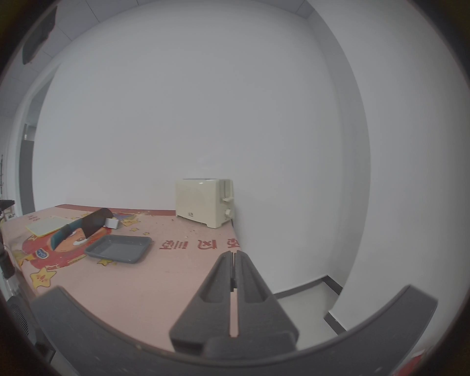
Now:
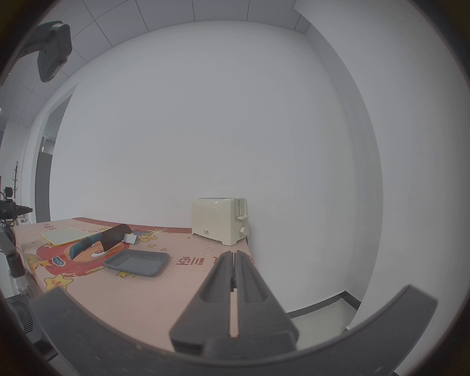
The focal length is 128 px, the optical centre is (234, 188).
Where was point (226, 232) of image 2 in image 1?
[211, 215]
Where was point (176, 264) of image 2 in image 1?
[158, 249]
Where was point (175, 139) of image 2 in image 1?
[159, 116]
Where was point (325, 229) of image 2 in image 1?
[310, 214]
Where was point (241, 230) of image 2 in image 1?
[227, 212]
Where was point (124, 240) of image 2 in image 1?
[106, 225]
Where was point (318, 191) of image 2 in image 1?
[305, 177]
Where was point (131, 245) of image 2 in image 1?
[113, 230]
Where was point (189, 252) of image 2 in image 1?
[172, 236]
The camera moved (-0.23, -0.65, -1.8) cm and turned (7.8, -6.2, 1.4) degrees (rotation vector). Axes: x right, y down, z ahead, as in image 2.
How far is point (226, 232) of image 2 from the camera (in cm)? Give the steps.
Match in image 1: (211, 215)
Lens distortion: small
With the camera's turn undone = (211, 215) rotated by (-7.8, 6.2, -1.4) degrees = (225, 234)
Shift in y = 234 - 232 = 2 px, too small to triangulate
Depth by eye: about 41.7 cm
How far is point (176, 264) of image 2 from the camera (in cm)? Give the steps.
Match in image 1: (158, 249)
Lens distortion: too large to triangulate
Depth by eye: about 27.6 cm
